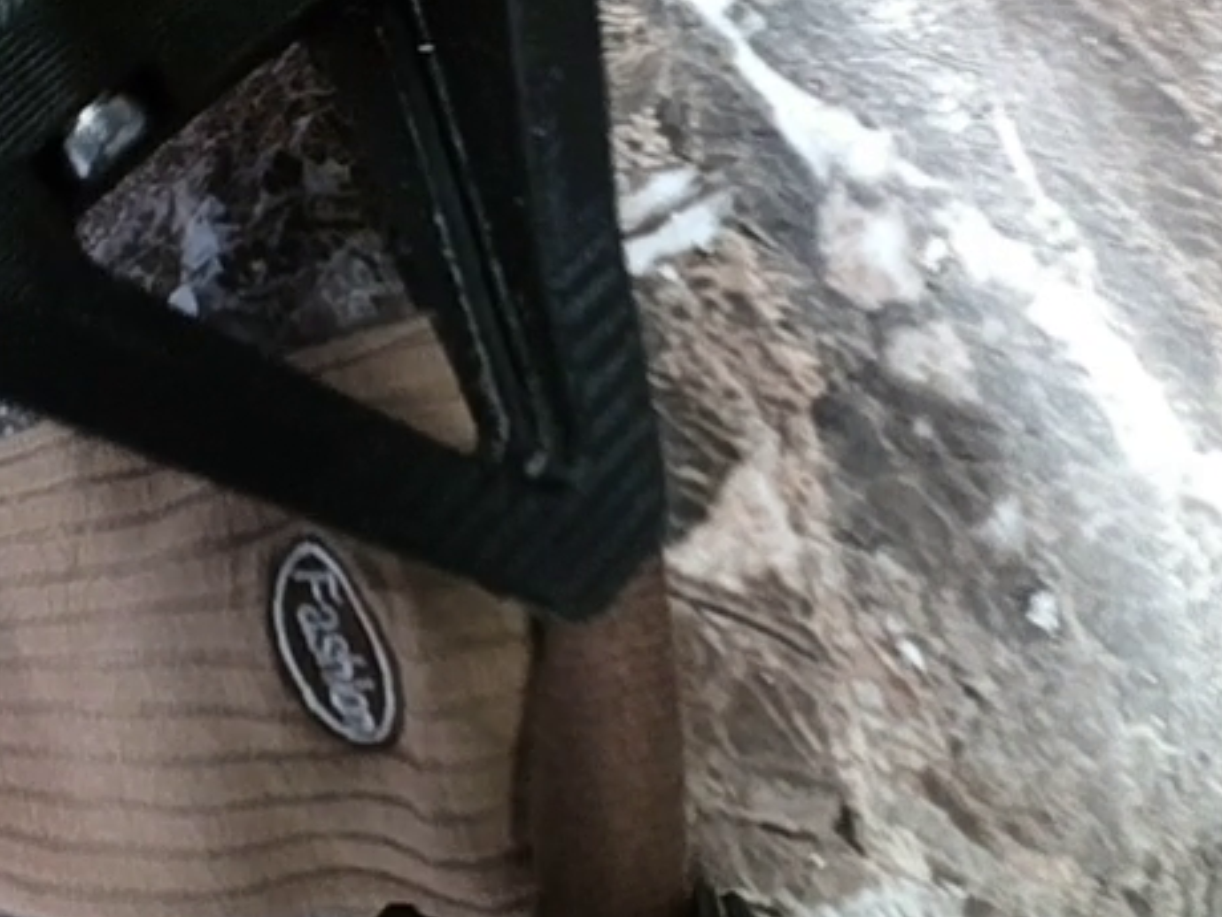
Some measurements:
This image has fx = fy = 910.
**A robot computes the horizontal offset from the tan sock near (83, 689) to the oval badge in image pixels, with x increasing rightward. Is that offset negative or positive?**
positive

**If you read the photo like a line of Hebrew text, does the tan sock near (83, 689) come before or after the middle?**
after

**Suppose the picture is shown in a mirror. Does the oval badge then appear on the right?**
yes

